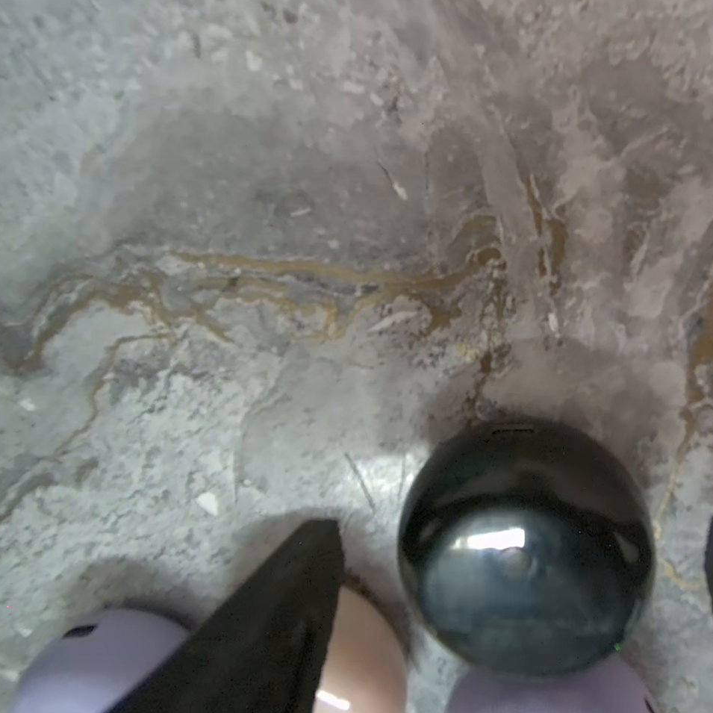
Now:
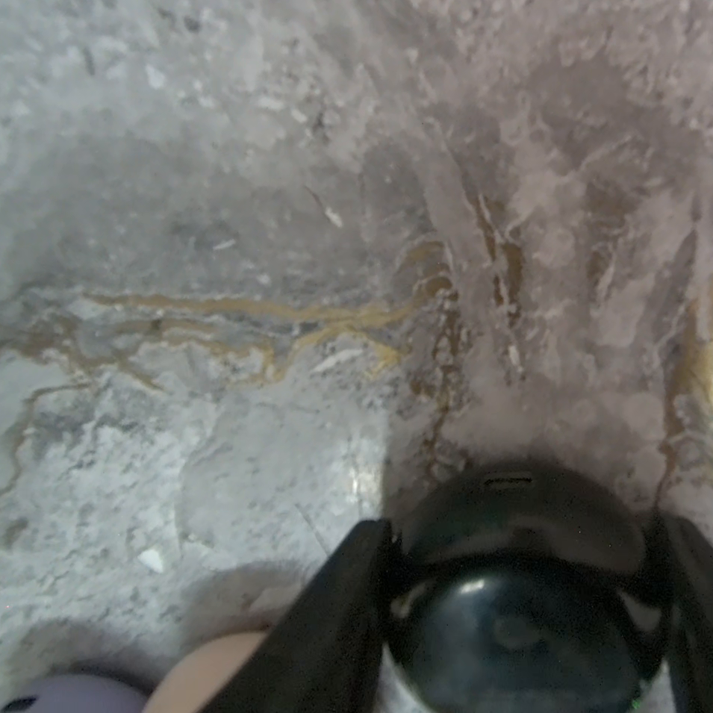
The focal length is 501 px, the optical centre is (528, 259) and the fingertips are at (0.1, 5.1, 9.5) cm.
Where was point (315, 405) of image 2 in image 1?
[370, 362]
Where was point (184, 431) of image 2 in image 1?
[249, 381]
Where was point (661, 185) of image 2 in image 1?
[692, 173]
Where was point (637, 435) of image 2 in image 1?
[661, 401]
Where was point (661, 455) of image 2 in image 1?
[682, 420]
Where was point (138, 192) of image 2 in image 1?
[228, 162]
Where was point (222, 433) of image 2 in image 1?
[284, 384]
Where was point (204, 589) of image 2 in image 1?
[253, 533]
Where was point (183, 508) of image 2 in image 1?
[241, 454]
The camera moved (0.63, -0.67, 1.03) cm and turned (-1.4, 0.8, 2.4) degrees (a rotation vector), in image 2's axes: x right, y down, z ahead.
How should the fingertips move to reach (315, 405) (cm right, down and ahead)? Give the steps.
Match in image 1: (370, 362)
Lens distortion: small
Corrected for the turn = (370, 362) rotated by (1.4, -0.8, -2.4) degrees = (367, 356)
Parallax in x = 367 - 315 = 52 px
Pixels from centre = 367 - 528 = -161 px
Depth = (focal length × move right - pixels from centre × move ahead) / parallax = (501 × 0.63 - (-161) × 1.03) / 52 = (315.63 - (-165.83)) / 52 = 481.46 / 52 = 9.3 cm
Right of the camera ≈ -3.9 cm
Down from the camera ≈ 2.5 cm
From the fingertips = (right, down, depth) - fingertips = (-3.9, 2.5, 9.3) - (0.1, 5.1, 9.5) = (-4.0, -2.6, -0.2) cm
Is that point where the fingertips would close? no
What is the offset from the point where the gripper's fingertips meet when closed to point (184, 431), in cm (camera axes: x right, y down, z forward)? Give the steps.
Match in image 1: (249, 381)
Lens distortion: small
Corrected for the turn = (249, 381) rotated by (1.4, -0.8, -2.4) degrees = (247, 381)
Parallax in x = 247 - 184 = 63 px
Pixels from centre = 247 - 528 = -281 px
Depth = (focal length × move right - pixels from centre × move ahead) / parallax = (501 × 0.63 - (-281) × 1.03) / 63 = (315.63 - (-289.43)) / 63 = 605.06 / 63 = 9.6 cm
Right of the camera ≈ -6.6 cm
Down from the camera ≈ 3.1 cm
From the fingertips = (right, down, depth) - fingertips = (-6.6, 3.1, 9.6) - (0.1, 5.1, 9.5) = (-6.7, -2.0, 0.1) cm
Is that point where the fingertips would close? no
